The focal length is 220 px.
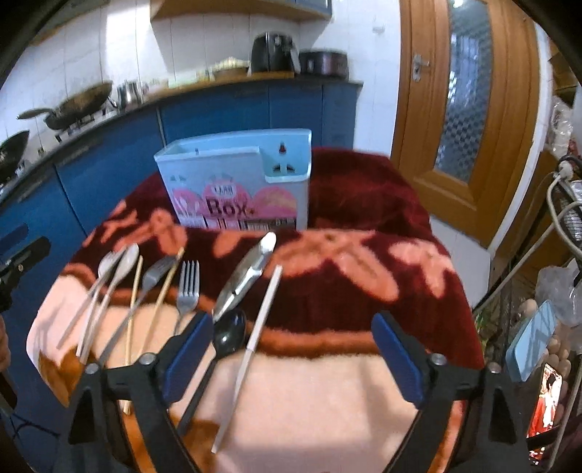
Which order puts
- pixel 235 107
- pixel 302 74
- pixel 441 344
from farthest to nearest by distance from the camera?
pixel 302 74
pixel 235 107
pixel 441 344

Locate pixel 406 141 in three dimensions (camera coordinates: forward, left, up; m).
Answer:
(1.157, -0.727, 0.707)

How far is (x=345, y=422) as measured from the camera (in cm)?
11.7

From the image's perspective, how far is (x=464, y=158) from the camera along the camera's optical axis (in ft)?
3.094

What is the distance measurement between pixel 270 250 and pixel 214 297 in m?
0.077

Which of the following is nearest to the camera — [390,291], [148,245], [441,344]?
[441,344]

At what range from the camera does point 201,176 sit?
0.229 meters

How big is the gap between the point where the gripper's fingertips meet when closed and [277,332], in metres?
0.053

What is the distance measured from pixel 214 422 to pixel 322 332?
112 millimetres

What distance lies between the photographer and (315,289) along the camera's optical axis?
0.204 m

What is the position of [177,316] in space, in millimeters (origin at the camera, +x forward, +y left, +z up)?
(184, 107, -60)

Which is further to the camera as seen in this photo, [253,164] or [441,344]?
[253,164]

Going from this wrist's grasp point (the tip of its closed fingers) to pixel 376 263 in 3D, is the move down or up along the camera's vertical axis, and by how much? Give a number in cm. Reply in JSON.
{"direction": "up", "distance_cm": 2.5}

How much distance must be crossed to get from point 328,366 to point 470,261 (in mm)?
1343

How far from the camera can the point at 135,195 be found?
1.234ft

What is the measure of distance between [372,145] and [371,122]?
0.559 feet

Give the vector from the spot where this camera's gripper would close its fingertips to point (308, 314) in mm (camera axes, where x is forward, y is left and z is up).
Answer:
(55, -13, -16)

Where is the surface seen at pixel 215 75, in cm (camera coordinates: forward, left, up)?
(77.6, 36.9, 85.3)

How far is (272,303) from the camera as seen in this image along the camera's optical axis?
0.635 feet

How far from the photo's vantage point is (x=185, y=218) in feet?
0.936

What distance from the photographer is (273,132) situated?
24.6cm

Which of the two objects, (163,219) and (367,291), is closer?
(367,291)

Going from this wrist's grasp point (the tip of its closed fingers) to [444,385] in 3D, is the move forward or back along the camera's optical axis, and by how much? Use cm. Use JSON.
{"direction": "back", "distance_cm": 7.9}

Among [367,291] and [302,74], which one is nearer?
[367,291]

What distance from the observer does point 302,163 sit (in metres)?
0.262

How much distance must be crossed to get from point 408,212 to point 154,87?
0.987 metres

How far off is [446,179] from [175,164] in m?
1.452
